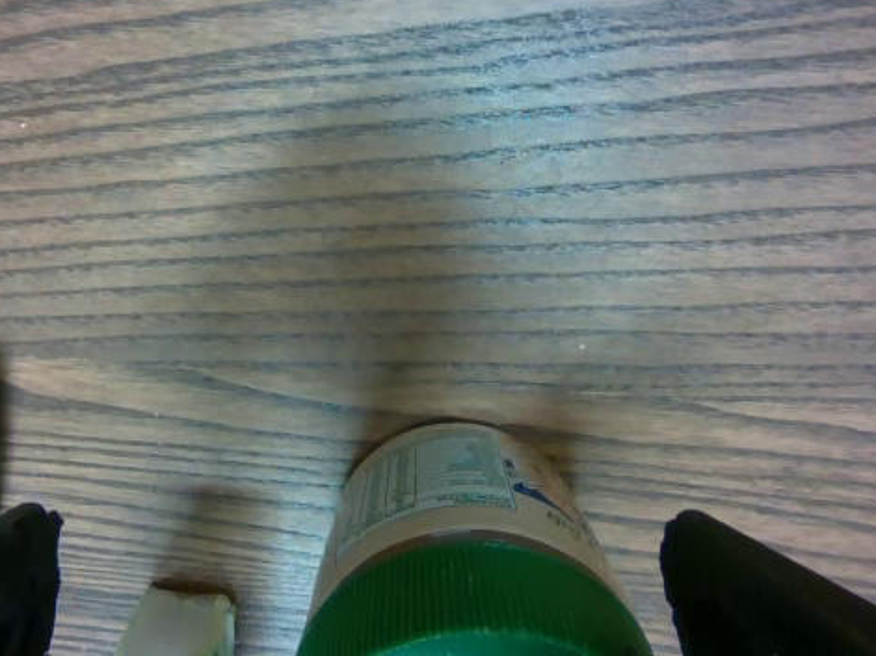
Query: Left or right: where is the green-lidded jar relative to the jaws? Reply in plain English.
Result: Should be right.
